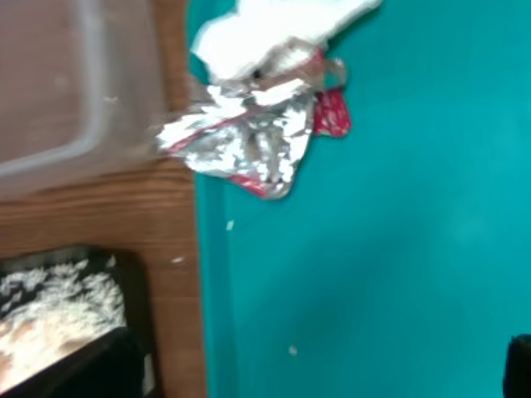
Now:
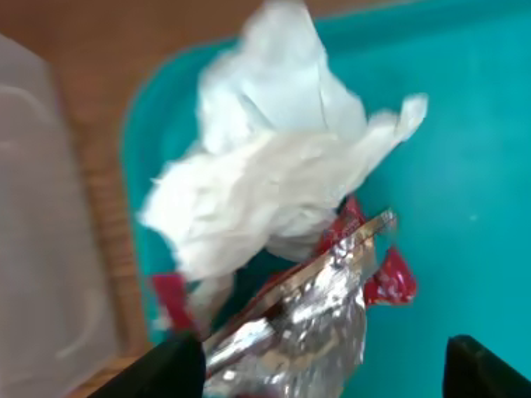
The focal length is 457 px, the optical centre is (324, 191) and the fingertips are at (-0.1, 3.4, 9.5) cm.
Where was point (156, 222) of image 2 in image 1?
[202, 50]
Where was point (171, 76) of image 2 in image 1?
out of view
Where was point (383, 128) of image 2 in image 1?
out of view
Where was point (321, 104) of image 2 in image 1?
out of view
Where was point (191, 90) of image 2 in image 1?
out of view
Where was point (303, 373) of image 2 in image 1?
[268, 158]
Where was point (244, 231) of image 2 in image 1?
[253, 55]
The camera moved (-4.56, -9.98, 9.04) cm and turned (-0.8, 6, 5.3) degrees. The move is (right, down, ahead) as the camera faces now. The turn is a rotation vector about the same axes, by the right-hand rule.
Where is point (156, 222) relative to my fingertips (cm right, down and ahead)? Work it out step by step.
In image 1: (202, 50)
Lens distortion: small
With the camera's turn undone = (202, 50) rotated by (0.8, -6, -5.3) degrees = (135, 52)
Shift in y = 52 − 222 = -170 px
Pixels from centre = 52 − 191 = -139 px
Depth = (focal length × move down − pixels from centre × move ahead) / shift = (457 × (-9.98) − (-139) × 9.04) / (-170) = (-4560.86 − (-1256.56)) / (-170) = -3304.3 / (-170) = 19.4 cm
Right of the camera = (x − centre x) × depth / focal length = (156 − 324) × 19.4 / 457 = -7.1 cm
Down from the camera = (y − centre y) × depth / focal length = (222 − 191) × 19.4 / 457 = 1.3 cm
From the fingertips = (right, down, depth) − fingertips = (-7.1, 1.3, 19.4) − (-0.1, 3.4, 9.5) = (-7.0, -2.1, 9.9) cm
Is that point where the fingertips would close? no
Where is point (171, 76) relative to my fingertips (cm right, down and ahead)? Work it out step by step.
In image 1: out of view, so can't triangulate
Depth by eye ≈ 21.7 cm
Right of the camera = (x − centre x) × depth / focal length = (171 − 324) × 21.7 / 457 = -7.3 cm
Down from the camera = (y − centre y) × depth / focal length = (76 − 191) × 21.7 / 457 = -5.5 cm
From the fingertips = (right, down, depth) − fingertips = (-7.3, -5.5, 21.7) − (-0.1, 3.4, 9.5) = (-7.2, -8.9, 12.2) cm
Is that point where the fingertips would close? no
